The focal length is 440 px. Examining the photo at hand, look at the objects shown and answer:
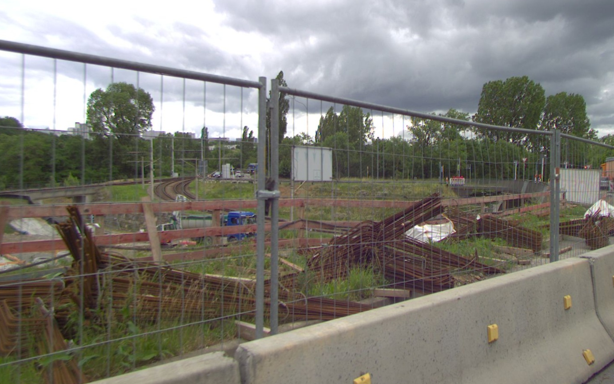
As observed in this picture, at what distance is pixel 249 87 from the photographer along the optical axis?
2394 millimetres

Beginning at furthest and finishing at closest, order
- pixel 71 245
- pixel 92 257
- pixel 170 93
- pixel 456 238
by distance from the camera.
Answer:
pixel 456 238, pixel 92 257, pixel 71 245, pixel 170 93

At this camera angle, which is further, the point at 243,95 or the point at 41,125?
the point at 243,95

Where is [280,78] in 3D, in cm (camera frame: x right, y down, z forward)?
(-14, -62, 249)

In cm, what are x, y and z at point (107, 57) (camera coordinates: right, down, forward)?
(-86, -56, 196)

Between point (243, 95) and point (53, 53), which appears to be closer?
point (53, 53)

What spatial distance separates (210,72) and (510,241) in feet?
29.4

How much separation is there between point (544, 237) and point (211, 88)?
891cm

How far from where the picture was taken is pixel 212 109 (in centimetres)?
227

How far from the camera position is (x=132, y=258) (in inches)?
1562

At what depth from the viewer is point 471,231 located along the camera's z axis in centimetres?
982

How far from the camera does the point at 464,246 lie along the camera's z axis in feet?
27.2

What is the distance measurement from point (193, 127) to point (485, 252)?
287 inches

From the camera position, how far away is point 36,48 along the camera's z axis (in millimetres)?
1794

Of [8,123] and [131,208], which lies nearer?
[8,123]

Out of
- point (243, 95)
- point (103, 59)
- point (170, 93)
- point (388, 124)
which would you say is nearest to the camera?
point (103, 59)

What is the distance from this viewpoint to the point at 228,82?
7.65ft

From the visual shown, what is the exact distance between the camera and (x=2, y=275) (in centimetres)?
3388

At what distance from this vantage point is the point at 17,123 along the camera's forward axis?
1.79m

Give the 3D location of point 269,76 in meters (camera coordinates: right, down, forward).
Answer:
(-0.20, -0.61, 2.43)

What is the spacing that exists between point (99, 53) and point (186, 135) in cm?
50

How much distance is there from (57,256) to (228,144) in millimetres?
5566

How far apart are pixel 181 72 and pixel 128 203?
5692 mm
